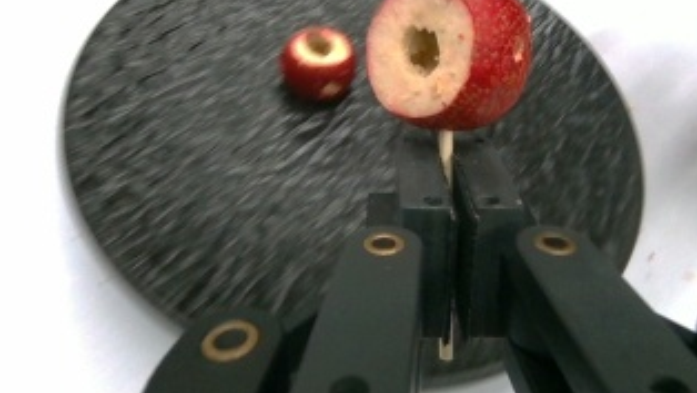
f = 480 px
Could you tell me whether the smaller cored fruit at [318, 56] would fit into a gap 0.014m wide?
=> No
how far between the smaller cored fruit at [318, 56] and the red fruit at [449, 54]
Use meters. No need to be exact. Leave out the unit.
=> 0.11
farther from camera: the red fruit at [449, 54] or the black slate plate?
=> black slate plate
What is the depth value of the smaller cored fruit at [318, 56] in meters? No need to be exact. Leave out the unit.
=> 0.18
